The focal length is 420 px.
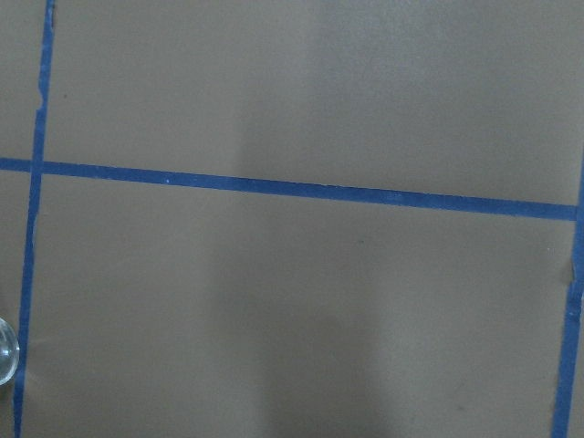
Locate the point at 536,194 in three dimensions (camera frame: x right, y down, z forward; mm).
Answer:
(159, -15, 277)

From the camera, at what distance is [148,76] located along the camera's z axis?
12.66 inches

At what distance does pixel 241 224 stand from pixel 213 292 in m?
0.06

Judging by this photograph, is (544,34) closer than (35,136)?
Yes

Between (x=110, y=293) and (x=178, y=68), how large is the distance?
18.0 centimetres

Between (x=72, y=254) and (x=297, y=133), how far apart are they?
0.660ft

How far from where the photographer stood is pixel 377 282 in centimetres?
29.4

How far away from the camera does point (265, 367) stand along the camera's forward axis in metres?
0.31

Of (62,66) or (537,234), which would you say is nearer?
(537,234)

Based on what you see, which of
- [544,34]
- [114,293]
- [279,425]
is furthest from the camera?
[114,293]

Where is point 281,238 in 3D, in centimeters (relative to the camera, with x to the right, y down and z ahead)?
(-0.8, 1.5, 30.5)

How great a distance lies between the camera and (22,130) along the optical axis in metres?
0.34

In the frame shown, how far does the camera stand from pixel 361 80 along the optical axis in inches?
11.59

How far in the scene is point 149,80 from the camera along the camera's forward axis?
32.1 cm

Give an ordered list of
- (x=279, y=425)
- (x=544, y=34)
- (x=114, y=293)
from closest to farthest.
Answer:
(x=544, y=34) < (x=279, y=425) < (x=114, y=293)

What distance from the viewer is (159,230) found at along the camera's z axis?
0.32 meters

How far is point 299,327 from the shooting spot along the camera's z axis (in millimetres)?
304

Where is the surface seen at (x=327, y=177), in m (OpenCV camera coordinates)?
(0.024, -0.028, 0.299)

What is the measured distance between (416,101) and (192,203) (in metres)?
0.18

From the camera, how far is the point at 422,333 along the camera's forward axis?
0.29 meters

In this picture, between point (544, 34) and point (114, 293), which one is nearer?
point (544, 34)

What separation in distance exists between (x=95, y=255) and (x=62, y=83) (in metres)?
0.14

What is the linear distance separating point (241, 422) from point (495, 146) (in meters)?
0.27
